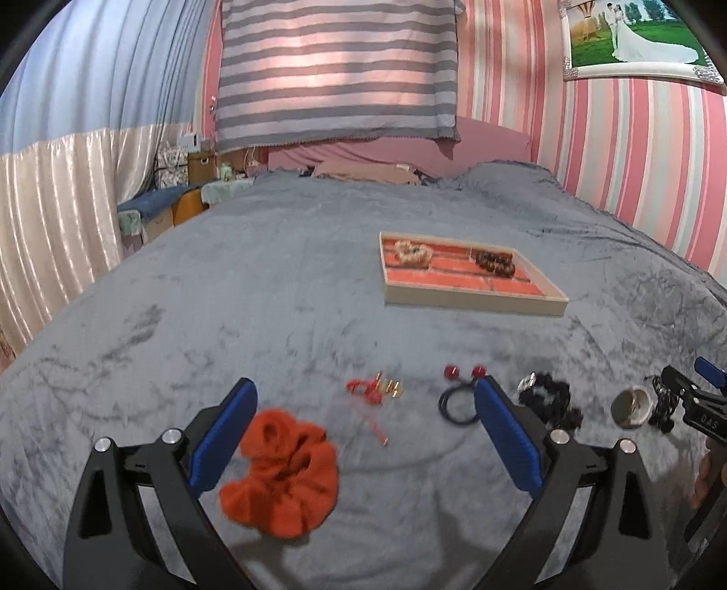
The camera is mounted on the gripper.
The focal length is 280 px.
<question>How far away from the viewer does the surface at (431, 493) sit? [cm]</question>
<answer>I'd say 17.1 centimetres.</answer>
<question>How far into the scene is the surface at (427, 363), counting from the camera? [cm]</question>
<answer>Roughly 30.0 centimetres.</answer>
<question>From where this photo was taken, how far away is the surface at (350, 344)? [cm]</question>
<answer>Looks like 32.0 centimetres.</answer>
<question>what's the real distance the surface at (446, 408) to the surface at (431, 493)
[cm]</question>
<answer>About 8.7 centimetres.</answer>
